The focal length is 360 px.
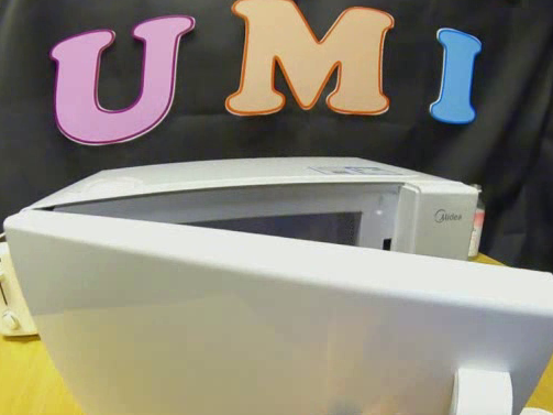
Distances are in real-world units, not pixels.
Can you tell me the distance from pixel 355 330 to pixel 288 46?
2.260ft

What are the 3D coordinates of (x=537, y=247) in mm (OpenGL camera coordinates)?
(854, -114, -928)

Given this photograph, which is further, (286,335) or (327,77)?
(327,77)

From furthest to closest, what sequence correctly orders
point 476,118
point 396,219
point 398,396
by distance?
point 476,118 → point 396,219 → point 398,396

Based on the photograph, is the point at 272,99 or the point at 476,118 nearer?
the point at 272,99

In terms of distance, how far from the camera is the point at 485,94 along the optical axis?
0.79m

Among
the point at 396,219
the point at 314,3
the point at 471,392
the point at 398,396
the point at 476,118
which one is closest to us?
the point at 471,392

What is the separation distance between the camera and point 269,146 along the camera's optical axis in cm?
70.9

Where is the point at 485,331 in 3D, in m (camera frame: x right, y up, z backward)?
(0.072, -0.047, -0.099)

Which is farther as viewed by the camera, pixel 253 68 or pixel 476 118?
pixel 476 118

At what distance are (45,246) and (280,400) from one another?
0.16 meters

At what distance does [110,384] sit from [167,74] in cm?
63.1

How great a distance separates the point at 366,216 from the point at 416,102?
565 mm

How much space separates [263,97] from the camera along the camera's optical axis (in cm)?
67.6

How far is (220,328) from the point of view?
0.14 m

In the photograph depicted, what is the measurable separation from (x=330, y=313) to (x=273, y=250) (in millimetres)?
34

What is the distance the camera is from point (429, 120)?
2.538 ft

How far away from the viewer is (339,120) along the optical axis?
722mm

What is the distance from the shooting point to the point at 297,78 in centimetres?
67.6

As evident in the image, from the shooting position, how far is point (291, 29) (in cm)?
64.9

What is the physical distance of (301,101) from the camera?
0.69 meters

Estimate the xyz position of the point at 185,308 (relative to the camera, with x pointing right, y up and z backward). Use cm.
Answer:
(-4.0, -4.7, -14.2)

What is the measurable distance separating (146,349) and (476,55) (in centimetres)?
98.7
